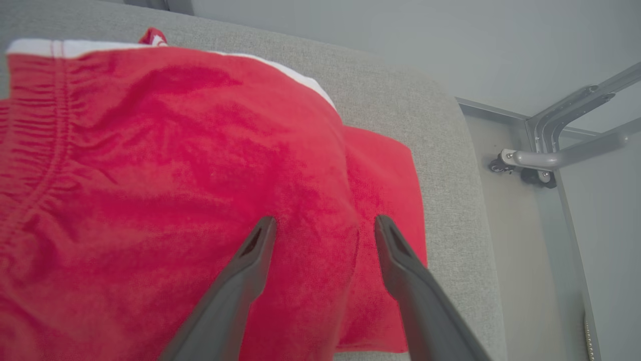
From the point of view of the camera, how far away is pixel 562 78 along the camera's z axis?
51.6cm

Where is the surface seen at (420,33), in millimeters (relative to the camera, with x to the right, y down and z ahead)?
(190, -313, 451)

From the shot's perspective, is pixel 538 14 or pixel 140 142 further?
pixel 538 14

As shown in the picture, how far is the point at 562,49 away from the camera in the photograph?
1.475 ft

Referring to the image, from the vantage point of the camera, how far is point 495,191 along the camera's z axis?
0.685 metres

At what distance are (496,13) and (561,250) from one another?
64.9cm

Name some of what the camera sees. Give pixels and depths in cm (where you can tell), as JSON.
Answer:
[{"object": "red garment", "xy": [176, 176]}, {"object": "castered frame leg", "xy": [541, 165], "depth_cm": 66.6}]

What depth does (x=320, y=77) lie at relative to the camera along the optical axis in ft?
0.739

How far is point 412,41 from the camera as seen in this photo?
1.533 feet

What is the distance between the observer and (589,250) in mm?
584

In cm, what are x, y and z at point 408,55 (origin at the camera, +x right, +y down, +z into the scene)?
(18.2, -29.9, 49.8)

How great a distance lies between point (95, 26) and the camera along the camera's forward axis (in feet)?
0.621

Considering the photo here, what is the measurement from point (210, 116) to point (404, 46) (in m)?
0.488

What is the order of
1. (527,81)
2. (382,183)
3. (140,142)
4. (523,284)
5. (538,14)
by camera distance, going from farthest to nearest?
(523,284), (527,81), (538,14), (382,183), (140,142)

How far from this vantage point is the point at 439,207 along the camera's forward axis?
0.702 feet

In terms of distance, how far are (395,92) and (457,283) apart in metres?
0.186

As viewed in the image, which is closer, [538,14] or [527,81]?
[538,14]

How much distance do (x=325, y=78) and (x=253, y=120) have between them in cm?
12.2
